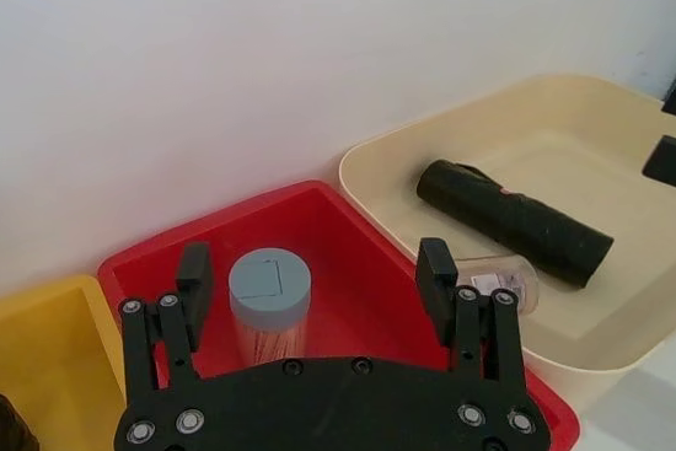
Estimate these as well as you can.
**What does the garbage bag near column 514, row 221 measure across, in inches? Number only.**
1.9

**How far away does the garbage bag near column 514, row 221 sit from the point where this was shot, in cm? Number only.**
41.4

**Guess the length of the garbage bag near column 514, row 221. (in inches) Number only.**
6.7

